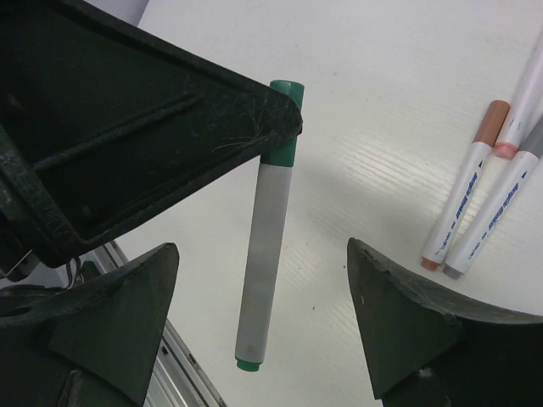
How far past the fingertips, in the pointing direction, is the white pen at (x=519, y=170) in inches? Just the number. -> 2.7
How far do the fingertips need to slide left or right to match up with the white pen at (x=519, y=170) in inches? -> right 6.3
